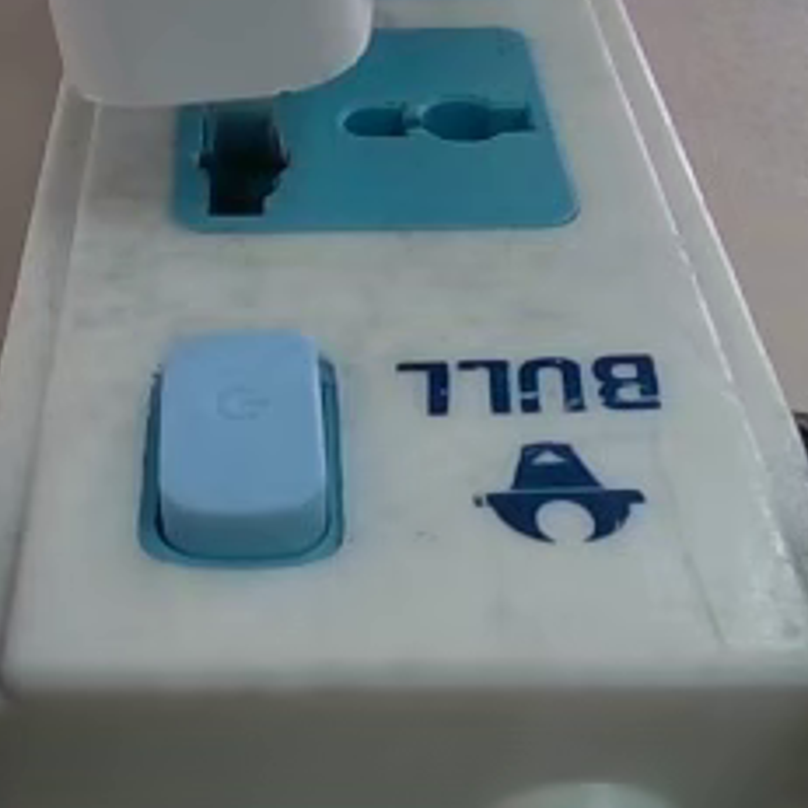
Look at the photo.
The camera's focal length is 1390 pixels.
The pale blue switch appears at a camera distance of 8.7cm.
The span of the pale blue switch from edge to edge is 1.2cm.
